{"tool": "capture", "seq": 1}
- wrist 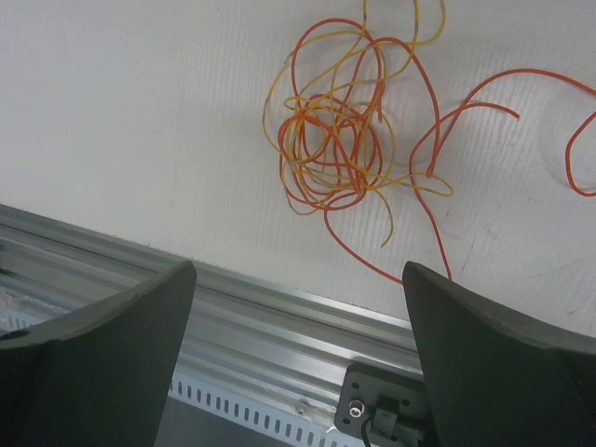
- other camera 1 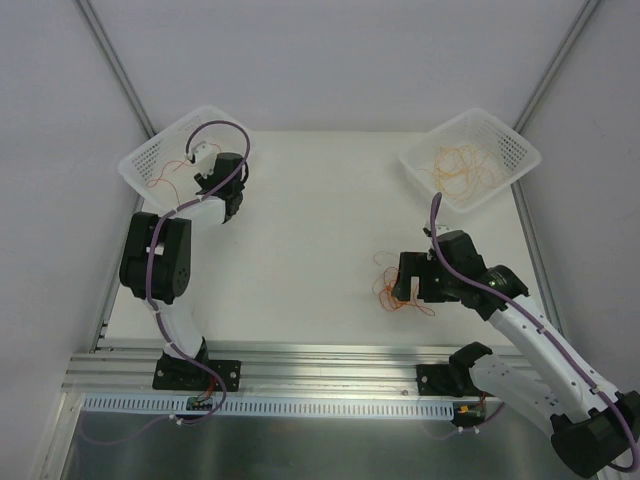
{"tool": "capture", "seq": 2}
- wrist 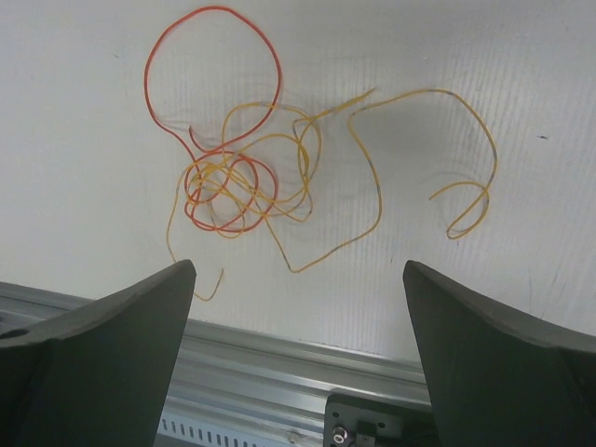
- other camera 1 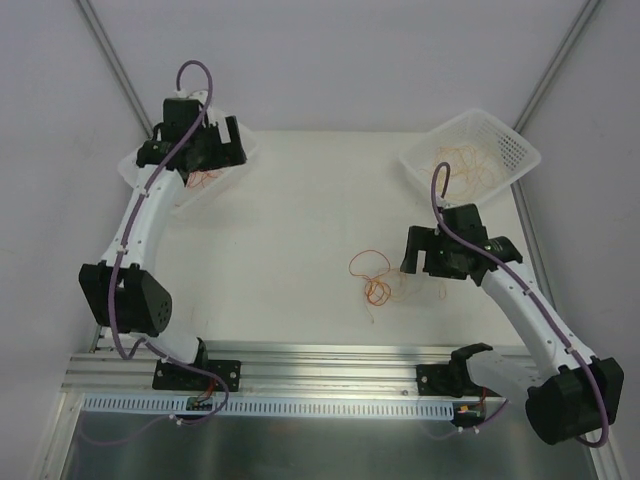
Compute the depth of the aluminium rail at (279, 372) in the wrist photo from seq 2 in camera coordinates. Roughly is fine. Its depth is about 34 centimetres.
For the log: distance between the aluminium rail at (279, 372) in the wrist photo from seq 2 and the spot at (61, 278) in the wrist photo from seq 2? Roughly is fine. About 24 centimetres apart.
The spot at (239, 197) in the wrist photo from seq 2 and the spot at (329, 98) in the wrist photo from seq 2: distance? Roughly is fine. About 10 centimetres.
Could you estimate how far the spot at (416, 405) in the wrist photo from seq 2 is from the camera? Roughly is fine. About 31 centimetres from the camera.
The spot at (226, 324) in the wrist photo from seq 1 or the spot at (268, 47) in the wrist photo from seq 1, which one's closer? The spot at (268, 47) in the wrist photo from seq 1, I think.
